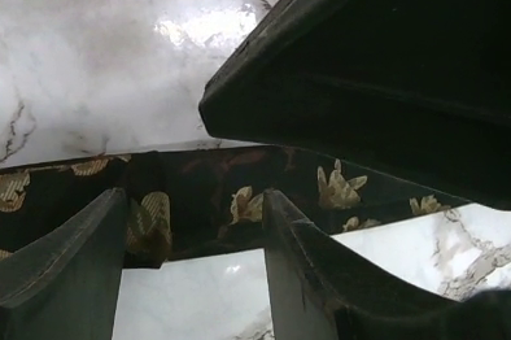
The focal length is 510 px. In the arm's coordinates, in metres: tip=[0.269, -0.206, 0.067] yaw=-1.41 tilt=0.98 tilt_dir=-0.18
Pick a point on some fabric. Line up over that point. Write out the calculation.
Fabric: pixel (193, 199)
Spot straight below the gripper: (176, 200)
Offset right in the image ≈ 0.019 m
Offset up in the image ≈ -0.003 m
Image right, in the arm's axes = (cos(yaw), sin(yaw)) = (cos(-1.41), sin(-1.41)) = (0.160, -0.987)
Image up, in the arm's axes = (-sin(yaw), cos(yaw)) = (0.987, 0.160)
Move = offset right × image right + offset up × image up = 0.019 × (0.160, -0.987) + (-0.003) × (0.987, 0.160) = (0.000, -0.019) m
New position = tip + move = (0.269, -0.206) + (0.000, -0.019) = (0.269, -0.225) m
Length of the move = √(0.000² + (-0.019)²) = 0.019 m
Lined up already (within 0.02 m)? 0.019 < 0.02, so yes
